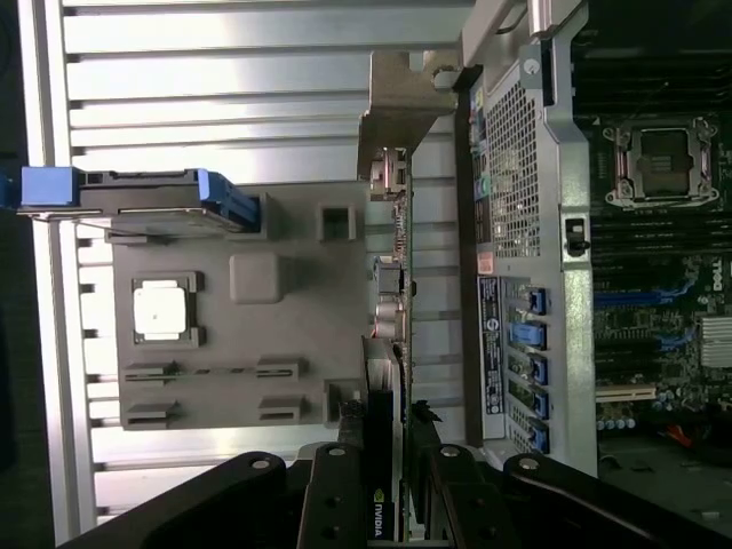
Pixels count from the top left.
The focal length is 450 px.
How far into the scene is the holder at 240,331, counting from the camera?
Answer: 0.393 meters.
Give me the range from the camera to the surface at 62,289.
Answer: 0.397 meters.
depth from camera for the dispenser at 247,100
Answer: The camera can't see the dispenser from here.
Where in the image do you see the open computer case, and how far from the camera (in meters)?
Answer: 514,172, 0.301 meters
